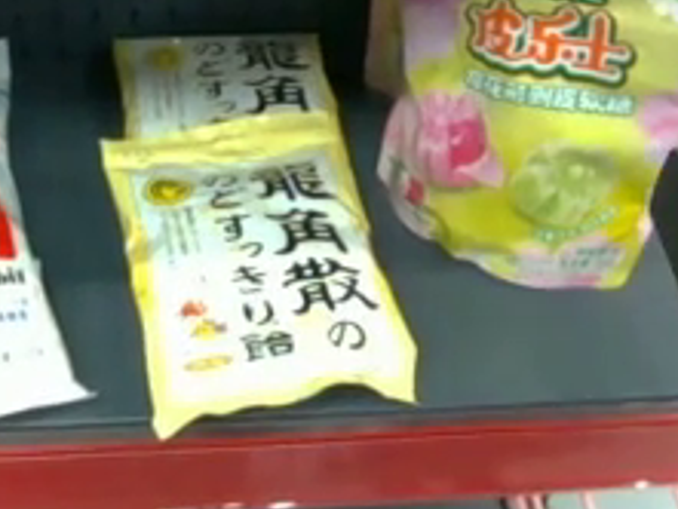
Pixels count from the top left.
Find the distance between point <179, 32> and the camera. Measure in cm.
60.7 cm.
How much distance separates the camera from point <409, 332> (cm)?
49.9 cm.
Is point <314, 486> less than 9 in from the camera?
No.
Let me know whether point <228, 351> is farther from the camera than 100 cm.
No.
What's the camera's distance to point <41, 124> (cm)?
55.9 cm.
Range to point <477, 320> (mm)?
510 mm.
